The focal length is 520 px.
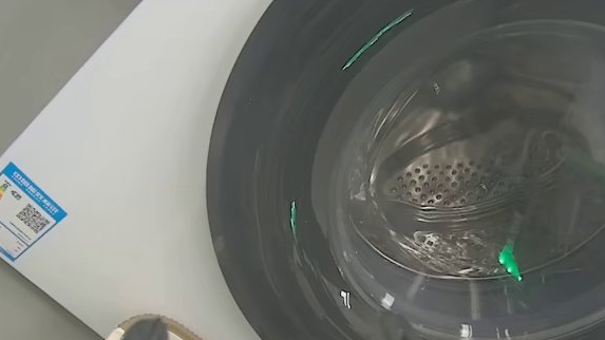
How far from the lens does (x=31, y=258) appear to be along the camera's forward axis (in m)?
0.502

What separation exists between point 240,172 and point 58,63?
1.686 feet

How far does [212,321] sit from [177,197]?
150 millimetres

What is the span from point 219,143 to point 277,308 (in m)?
0.167

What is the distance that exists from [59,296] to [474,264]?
427mm

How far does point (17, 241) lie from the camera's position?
493mm

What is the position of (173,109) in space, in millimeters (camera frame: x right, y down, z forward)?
(-102, -46, 417)

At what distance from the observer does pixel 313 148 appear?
418mm

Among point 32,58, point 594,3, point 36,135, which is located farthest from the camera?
point 32,58

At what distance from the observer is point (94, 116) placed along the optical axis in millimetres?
426

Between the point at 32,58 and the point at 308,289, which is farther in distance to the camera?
the point at 32,58

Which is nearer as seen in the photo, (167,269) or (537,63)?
(537,63)

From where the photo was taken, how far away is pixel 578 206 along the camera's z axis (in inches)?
18.40

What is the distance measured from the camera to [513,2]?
1.202 ft

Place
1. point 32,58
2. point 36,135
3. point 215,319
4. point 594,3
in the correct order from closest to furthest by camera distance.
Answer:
1. point 594,3
2. point 36,135
3. point 215,319
4. point 32,58

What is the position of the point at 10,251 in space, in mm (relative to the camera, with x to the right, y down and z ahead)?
(-291, 82, 500)

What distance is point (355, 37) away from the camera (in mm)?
370

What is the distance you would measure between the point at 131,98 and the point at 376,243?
0.857 feet

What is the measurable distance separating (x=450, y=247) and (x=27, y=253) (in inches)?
16.48

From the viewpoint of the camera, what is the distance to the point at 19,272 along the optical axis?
541 mm

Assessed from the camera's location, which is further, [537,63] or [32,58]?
[32,58]

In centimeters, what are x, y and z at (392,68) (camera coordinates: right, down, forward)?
(6.5, -7.3, 39.6)

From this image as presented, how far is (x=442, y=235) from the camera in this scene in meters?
0.512
